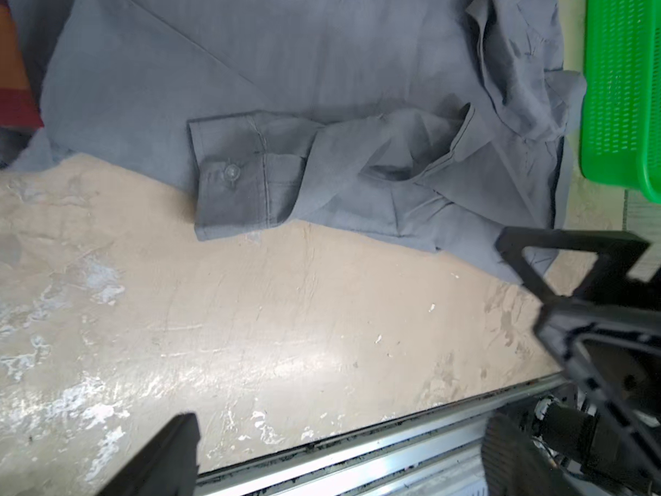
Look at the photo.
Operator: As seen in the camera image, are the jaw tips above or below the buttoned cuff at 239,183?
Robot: below
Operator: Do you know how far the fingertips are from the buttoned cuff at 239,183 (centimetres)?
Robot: 21.8 centimetres
